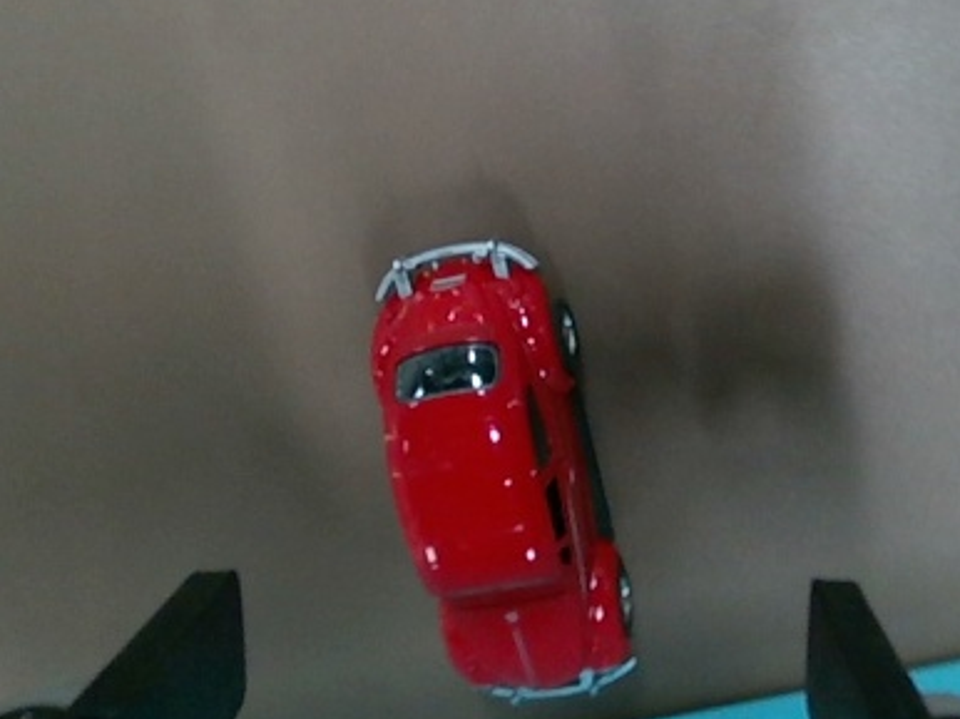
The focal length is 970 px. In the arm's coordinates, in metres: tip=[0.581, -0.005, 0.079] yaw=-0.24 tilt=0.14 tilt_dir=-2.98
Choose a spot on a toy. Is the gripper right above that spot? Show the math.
Toy: pixel (501, 498)
Spot straight below the gripper: (575, 485)
Gap right in the picture ≈ -0.014 m
Gap up in the picture ≈ 0.003 m
Picture right, in the arm's axes = (cos(yaw), sin(yaw)) = (cos(-0.24), sin(-0.24)) = (0.971, -0.238)
Picture up, in the arm's axes = (-sin(yaw), cos(yaw)) = (0.238, 0.971)
Move = gap right × picture right + gap up × picture up = -0.014 × (0.971, -0.238) + 0.003 × (0.238, 0.971) = (-0.013, 0.006) m
Goal = tip + move = (0.581, -0.005) + (-0.013, 0.006) = (0.568, 0.001) m
Distance to move = √((-0.013)² + 0.006²) = 0.014 m
Lined up (within 0.02 m)? 0.014 < 0.02, so yes
